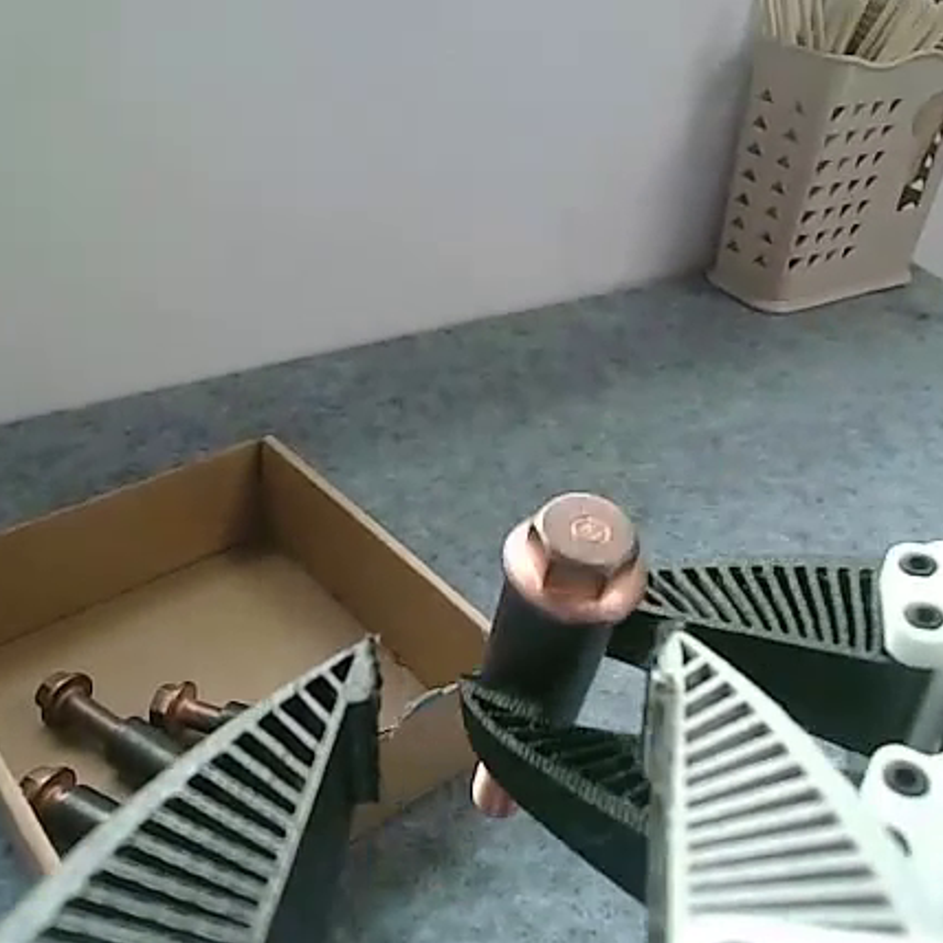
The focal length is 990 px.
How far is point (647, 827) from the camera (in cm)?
13.5
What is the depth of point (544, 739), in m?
0.150
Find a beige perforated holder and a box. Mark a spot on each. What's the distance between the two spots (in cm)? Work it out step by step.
Beige perforated holder: at (845, 148), depth ~ 56.4 cm
Box: at (225, 572), depth ~ 41.2 cm
Gap in the image plane ~ 39.4 cm
Depth gap = 56.4 - 41.2 = 15.2 cm
Straight-line distance = sqrt(gap in the image plane**2 + depth gap**2) = sqrt(39.4**2 + 15.2**2) = 42.2 cm
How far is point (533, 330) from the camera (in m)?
0.608
